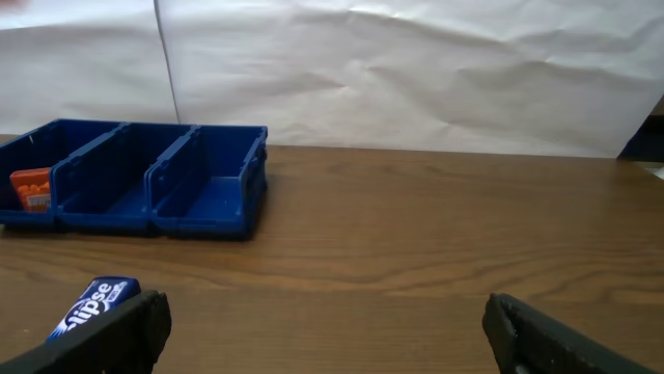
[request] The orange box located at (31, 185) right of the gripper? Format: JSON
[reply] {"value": false}
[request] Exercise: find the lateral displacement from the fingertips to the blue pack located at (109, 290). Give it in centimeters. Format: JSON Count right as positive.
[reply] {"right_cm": -18.6}
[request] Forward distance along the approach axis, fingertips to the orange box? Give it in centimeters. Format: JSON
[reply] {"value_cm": 25.1}
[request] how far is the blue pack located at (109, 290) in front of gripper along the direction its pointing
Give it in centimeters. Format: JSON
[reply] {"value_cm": 13.0}
